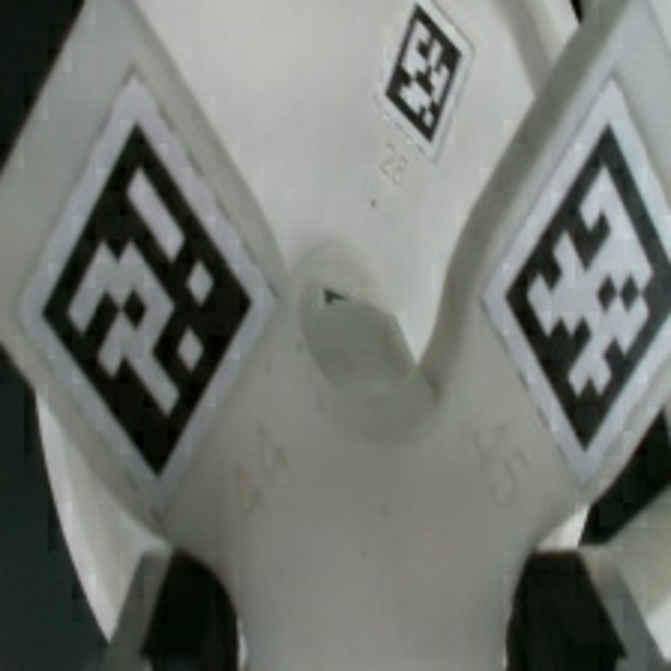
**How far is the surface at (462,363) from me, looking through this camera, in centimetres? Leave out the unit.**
6.0

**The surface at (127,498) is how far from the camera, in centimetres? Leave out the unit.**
6.1

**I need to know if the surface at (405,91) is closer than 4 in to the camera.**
No.

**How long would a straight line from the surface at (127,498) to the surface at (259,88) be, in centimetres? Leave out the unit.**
8.9

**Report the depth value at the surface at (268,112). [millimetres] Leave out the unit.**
135

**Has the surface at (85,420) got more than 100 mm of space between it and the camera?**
No.

